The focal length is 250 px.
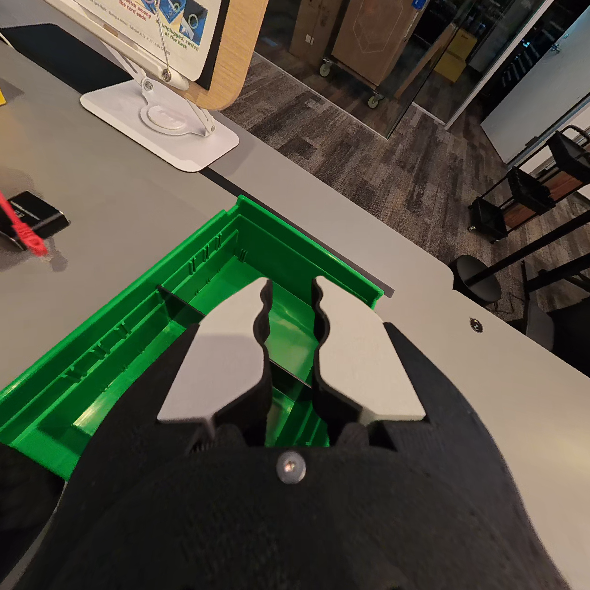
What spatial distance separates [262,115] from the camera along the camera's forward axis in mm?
1879

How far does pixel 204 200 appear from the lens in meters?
0.405

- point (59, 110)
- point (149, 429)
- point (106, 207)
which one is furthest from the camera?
point (59, 110)

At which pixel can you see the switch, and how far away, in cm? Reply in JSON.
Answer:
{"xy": [35, 214], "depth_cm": 28.7}

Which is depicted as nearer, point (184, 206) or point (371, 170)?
point (184, 206)

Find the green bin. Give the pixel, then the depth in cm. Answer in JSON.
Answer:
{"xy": [134, 319], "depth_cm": 23.3}

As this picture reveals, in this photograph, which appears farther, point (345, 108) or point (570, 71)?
point (570, 71)

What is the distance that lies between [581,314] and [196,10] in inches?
46.19

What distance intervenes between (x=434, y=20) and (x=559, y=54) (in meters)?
1.490

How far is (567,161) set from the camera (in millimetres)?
1526

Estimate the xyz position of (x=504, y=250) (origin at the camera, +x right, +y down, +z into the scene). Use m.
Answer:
(1.787, -0.380, 2.116)

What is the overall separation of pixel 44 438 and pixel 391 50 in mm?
3147

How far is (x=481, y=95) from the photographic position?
399.5 centimetres

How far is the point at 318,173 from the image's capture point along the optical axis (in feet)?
5.812

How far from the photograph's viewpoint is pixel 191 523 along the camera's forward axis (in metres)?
0.043

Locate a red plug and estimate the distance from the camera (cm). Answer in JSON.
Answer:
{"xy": [27, 236], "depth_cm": 23.3}

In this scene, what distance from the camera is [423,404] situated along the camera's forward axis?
66 millimetres

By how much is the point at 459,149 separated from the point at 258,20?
11.572 feet

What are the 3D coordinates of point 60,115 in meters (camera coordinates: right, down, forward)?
(-0.366, -0.281, 0.387)

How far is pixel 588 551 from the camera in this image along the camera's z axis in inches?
14.83
